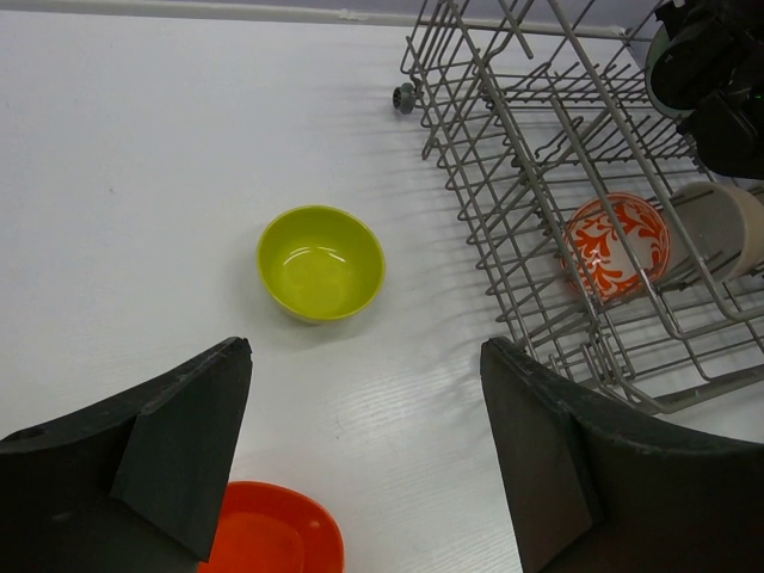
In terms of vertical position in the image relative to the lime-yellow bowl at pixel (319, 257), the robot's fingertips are further down.
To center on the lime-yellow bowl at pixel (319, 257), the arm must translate left.
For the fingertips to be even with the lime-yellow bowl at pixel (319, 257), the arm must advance 23.4 cm.
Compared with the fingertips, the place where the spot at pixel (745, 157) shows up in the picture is higher.
